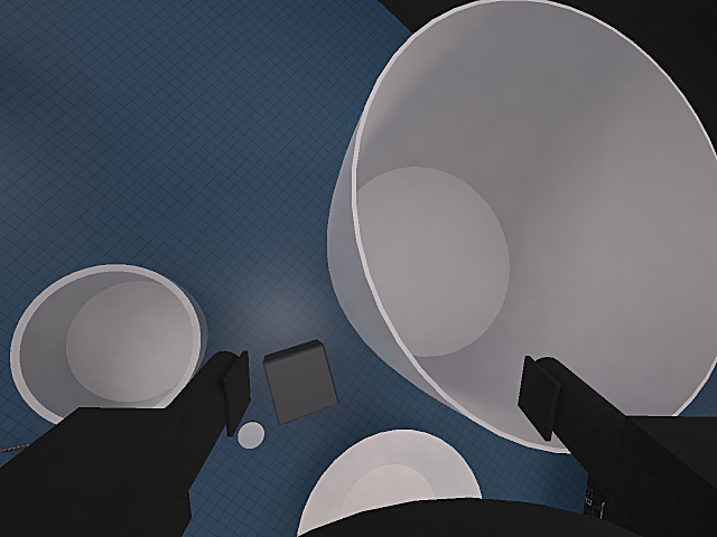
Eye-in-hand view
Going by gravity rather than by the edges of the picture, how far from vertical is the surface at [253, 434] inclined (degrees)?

90°

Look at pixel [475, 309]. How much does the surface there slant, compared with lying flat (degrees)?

0°

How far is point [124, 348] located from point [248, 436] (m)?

0.115 m

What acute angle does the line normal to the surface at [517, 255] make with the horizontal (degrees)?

14°

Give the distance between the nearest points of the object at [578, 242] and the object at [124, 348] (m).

0.094 m

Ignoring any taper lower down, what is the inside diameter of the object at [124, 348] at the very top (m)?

0.095 m

